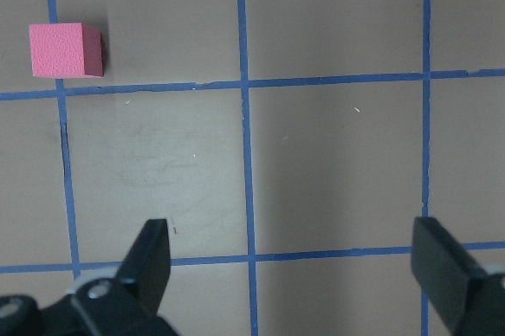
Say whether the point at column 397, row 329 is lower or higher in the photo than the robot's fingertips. Lower
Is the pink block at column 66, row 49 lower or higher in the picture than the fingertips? Higher
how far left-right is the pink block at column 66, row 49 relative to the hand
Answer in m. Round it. Left 0.24 metres
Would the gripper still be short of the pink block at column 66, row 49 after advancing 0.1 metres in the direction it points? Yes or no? Yes
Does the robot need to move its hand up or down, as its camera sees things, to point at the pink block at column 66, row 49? Up
